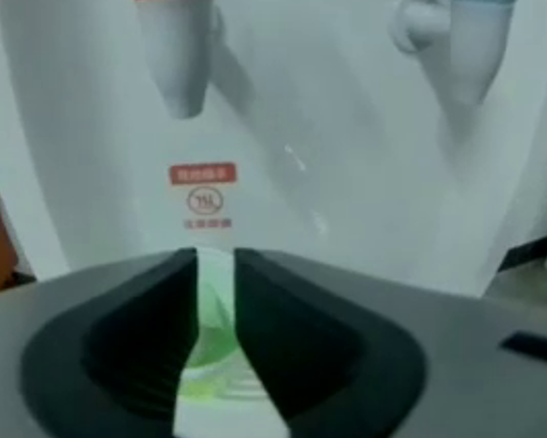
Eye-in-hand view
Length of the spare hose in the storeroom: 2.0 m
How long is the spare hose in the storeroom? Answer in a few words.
It is 2.0 m long.
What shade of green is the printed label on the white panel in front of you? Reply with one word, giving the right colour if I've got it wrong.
Red
Distance, the red tap at (175,15) to the blue tap at (478,15)? [cm]
10.3 cm.
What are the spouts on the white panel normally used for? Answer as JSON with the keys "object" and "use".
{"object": "spouts", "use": "dispensing drinking water"}
Report the depth value at the blue tap at (478,15). [cm]
8.4 cm.
Find the distance between the surface at (277,140) and the camera. [cm]
15.2 cm.
What is the depth value of the red tap at (175,15)? [cm]
6.9 cm.
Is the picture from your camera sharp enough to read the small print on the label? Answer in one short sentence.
No, the image is too blurry to read the small print clearly.
